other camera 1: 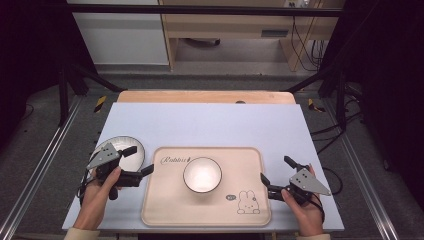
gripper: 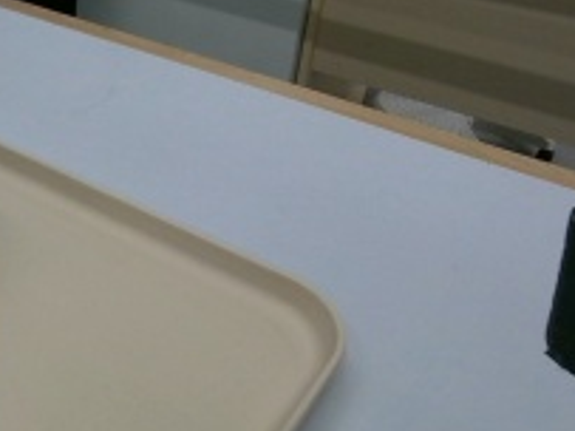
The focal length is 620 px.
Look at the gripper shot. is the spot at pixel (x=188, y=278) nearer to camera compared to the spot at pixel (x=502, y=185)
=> Yes.
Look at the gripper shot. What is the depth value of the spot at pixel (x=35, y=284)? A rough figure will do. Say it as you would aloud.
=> Nine inches.
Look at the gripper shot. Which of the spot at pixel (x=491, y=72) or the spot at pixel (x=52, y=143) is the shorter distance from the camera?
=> The spot at pixel (x=52, y=143).
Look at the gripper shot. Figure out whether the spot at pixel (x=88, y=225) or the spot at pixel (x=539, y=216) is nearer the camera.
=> The spot at pixel (x=88, y=225).
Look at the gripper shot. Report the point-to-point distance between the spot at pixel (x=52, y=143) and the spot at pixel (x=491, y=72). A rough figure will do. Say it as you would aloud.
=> Forty-seven inches.
